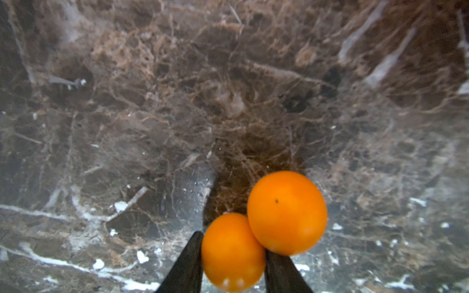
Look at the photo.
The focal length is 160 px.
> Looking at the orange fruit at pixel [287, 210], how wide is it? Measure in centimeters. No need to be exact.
3
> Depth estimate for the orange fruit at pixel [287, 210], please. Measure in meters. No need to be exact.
0.06
